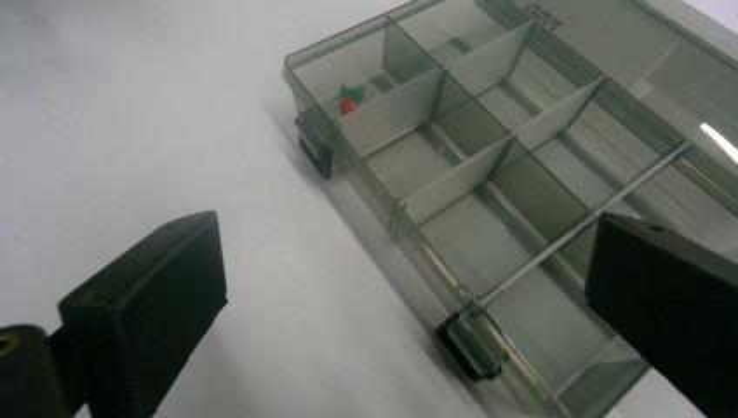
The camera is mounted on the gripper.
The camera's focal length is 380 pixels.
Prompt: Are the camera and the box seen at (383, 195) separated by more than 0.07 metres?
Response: Yes.

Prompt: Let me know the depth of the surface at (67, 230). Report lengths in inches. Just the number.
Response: 7.4

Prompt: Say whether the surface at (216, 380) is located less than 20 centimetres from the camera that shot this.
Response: Yes.

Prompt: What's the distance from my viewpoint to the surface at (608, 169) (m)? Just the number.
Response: 0.208

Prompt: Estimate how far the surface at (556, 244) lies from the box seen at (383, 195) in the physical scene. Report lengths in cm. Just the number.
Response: 7.4

